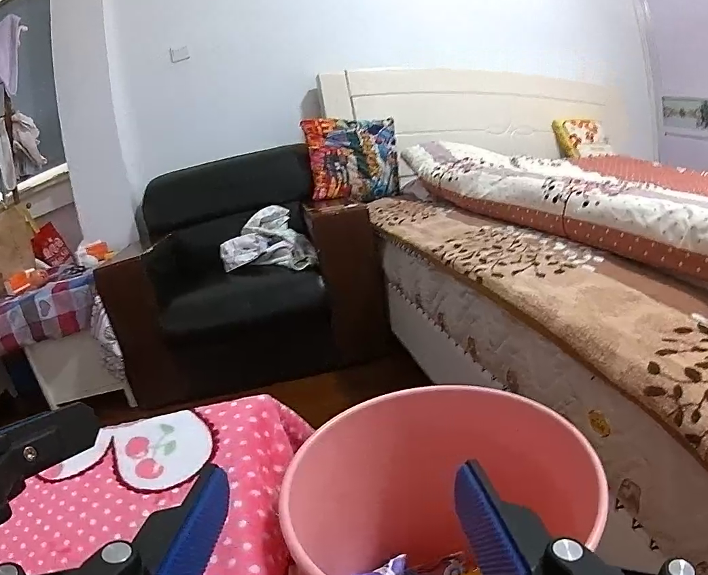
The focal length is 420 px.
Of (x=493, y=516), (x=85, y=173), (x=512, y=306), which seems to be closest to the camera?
(x=493, y=516)

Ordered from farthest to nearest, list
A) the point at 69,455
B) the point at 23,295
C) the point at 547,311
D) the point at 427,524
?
the point at 23,295, the point at 547,311, the point at 427,524, the point at 69,455

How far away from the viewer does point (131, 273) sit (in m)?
1.17

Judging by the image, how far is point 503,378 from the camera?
0.71 meters

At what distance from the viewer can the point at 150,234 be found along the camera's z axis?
1631mm

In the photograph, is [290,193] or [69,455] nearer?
[69,455]

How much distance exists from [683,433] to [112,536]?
0.54 metres

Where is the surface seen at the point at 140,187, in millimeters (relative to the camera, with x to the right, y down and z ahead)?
(-978, -502, 1744)

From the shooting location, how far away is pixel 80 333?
1214 millimetres

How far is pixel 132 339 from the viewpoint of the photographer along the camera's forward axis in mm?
1209

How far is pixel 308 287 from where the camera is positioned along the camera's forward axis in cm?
129.8

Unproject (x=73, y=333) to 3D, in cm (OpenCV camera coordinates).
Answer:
(-96.3, 11.7, 120.5)

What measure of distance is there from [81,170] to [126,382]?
1.02 metres

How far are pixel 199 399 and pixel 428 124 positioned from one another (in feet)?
4.99

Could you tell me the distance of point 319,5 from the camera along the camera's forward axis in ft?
5.55

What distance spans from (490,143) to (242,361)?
1.53 metres

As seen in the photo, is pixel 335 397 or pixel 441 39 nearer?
pixel 335 397

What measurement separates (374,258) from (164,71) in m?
1.36

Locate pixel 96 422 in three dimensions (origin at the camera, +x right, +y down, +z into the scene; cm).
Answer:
(-10.2, 4.9, 13.6)

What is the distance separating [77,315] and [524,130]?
2147 millimetres

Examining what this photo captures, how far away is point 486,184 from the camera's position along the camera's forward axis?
3.729ft

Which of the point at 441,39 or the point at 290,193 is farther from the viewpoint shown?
the point at 441,39

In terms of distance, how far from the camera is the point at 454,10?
70.91 inches
